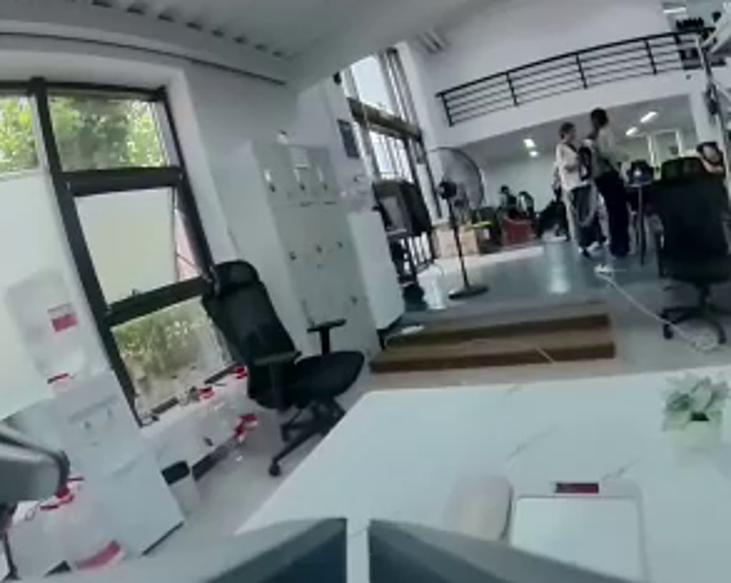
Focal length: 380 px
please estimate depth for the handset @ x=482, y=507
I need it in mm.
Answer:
Depth: 267 mm.
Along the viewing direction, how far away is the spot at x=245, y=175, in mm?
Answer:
It's roughly 2395 mm from the lens.
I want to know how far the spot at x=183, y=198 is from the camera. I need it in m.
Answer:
I'd estimate 2.63 m.
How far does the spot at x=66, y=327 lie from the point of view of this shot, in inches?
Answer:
53 in or so.
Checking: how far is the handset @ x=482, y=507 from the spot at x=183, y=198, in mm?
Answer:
Roughly 2900 mm in a straight line.
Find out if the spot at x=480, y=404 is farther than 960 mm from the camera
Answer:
No.
